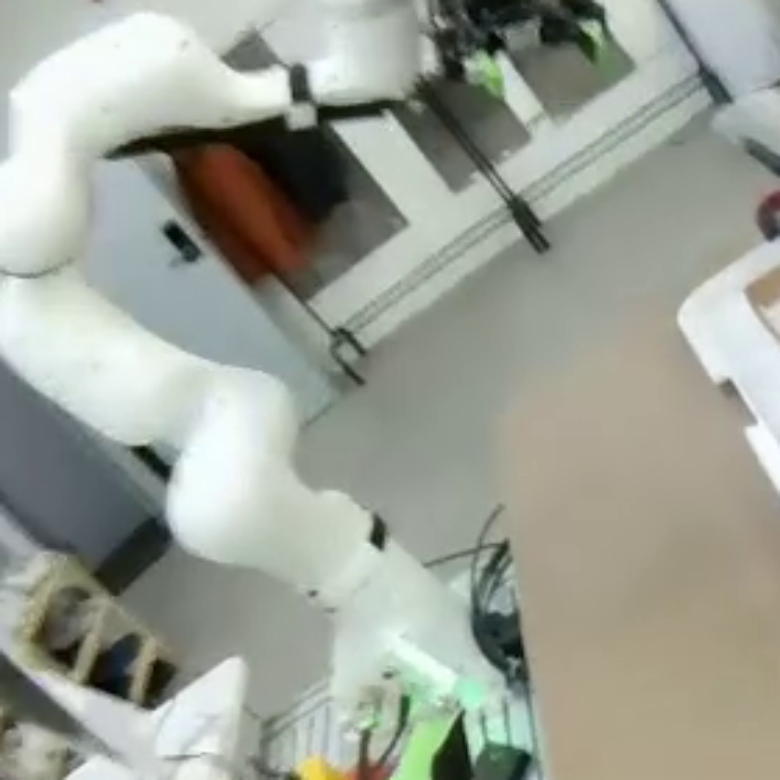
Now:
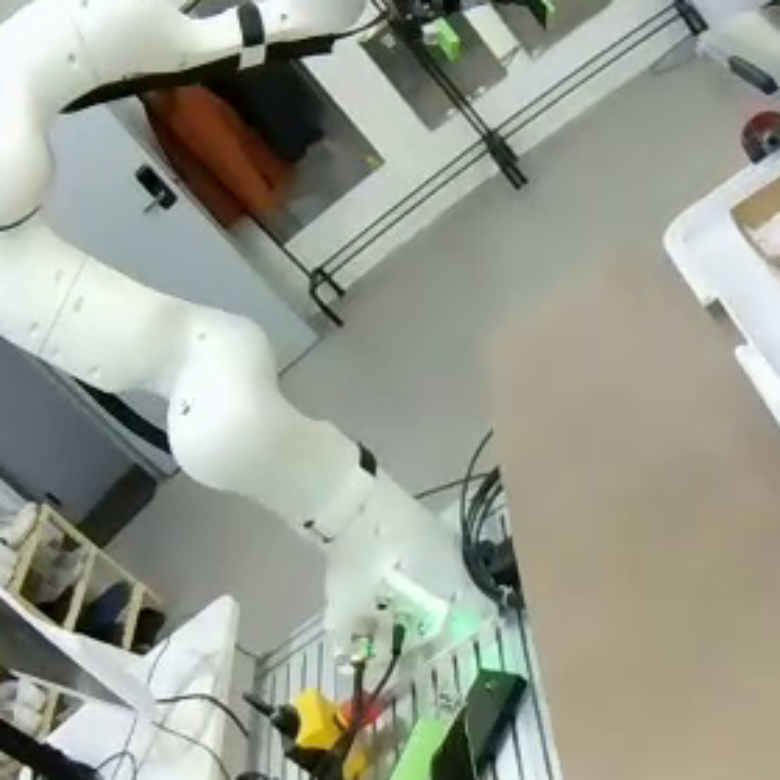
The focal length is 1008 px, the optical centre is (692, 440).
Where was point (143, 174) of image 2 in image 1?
[169, 228]
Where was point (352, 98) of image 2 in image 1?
[377, 160]
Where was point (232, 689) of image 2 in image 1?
[238, 750]
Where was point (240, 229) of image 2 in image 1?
[264, 286]
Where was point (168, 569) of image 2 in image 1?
[179, 624]
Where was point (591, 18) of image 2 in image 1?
[615, 86]
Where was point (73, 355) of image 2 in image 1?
[92, 409]
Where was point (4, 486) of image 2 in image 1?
[19, 531]
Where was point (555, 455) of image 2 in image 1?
[565, 531]
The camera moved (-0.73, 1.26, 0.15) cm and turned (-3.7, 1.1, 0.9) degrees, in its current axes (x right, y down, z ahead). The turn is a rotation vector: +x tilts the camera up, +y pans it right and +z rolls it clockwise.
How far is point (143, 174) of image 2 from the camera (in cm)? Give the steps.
In image 1: (169, 228)
Lens distortion: too large to triangulate
Depth: about 357.6 cm
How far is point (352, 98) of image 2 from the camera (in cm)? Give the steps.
In image 1: (377, 160)
Lens distortion: too large to triangulate
Depth: about 394.6 cm
